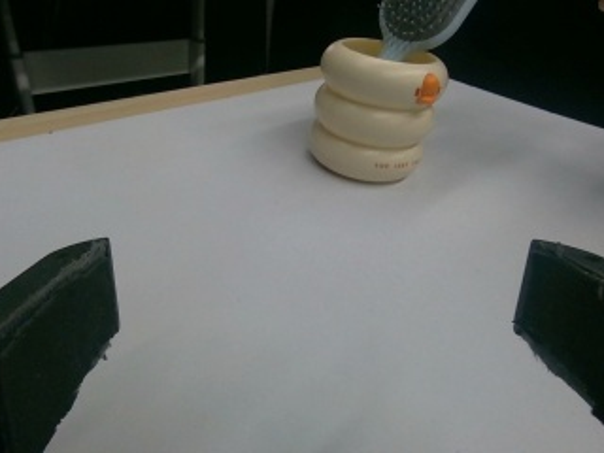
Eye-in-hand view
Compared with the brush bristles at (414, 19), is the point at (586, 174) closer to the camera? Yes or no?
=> no
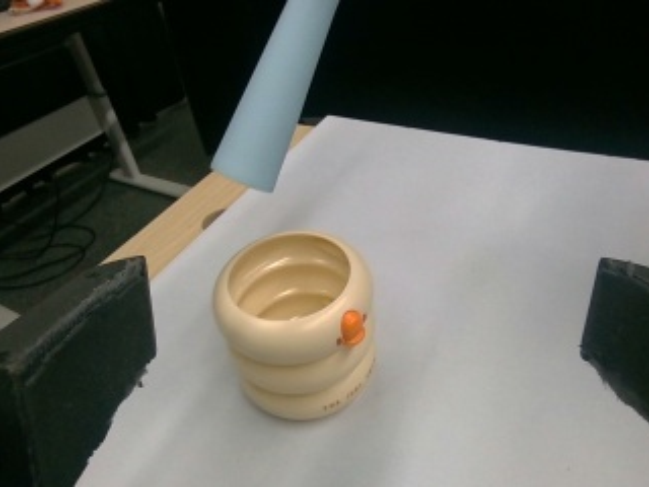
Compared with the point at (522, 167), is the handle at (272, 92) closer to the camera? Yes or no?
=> yes
